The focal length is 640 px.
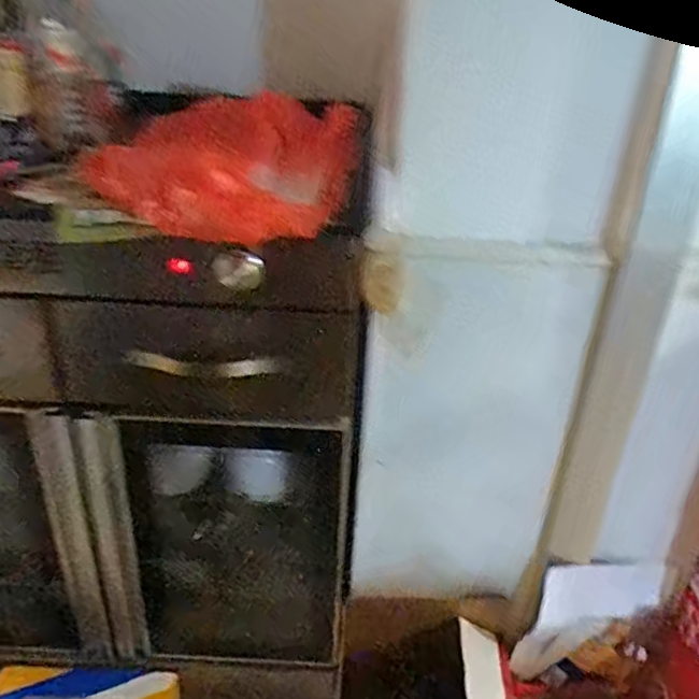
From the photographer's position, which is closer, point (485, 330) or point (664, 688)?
point (485, 330)

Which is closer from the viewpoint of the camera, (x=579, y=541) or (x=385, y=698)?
(x=579, y=541)

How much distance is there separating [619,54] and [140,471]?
0.790 m

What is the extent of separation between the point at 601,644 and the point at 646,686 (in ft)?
0.346

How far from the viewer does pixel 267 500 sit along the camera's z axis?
3.401 ft

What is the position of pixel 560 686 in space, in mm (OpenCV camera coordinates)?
(343, 547, 1044)

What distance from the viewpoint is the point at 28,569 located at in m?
1.006

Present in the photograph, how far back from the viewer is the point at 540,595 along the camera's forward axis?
3.213ft

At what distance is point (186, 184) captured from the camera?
0.673m

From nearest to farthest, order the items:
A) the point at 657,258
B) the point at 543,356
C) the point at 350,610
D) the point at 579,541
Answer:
1. the point at 657,258
2. the point at 543,356
3. the point at 579,541
4. the point at 350,610

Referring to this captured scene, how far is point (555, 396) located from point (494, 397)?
0.285ft

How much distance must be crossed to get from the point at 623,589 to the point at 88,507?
2.628 ft

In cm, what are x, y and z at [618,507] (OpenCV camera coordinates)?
(37.8, 22.1, 90.3)

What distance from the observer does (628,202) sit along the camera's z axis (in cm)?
72.2

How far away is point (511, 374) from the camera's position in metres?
0.855

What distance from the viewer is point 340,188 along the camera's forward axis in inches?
28.34

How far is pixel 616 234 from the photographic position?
744 mm

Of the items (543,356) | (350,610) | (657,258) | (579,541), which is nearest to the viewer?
(657,258)

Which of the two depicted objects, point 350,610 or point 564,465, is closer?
point 564,465

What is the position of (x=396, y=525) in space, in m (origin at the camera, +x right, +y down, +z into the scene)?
(0.072, 0.271, 0.993)

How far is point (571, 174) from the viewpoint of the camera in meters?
0.756

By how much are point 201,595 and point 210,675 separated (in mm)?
123

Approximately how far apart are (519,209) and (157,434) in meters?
0.548
